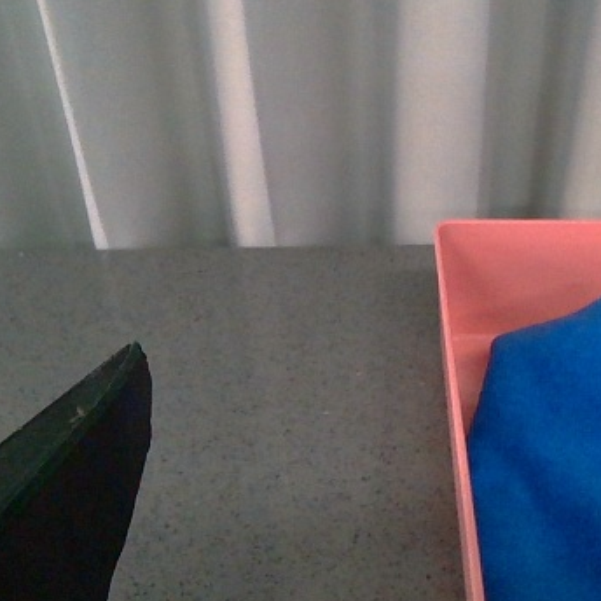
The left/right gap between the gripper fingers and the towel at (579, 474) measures 10.8 cm to the right.
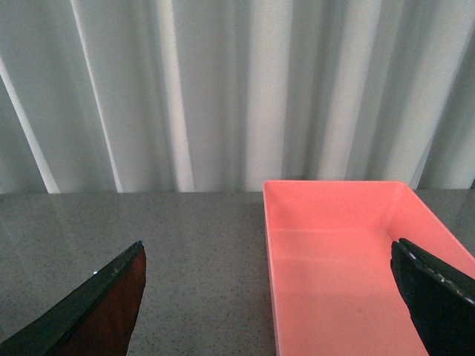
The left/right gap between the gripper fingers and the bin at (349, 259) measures 17.4 cm to the right.
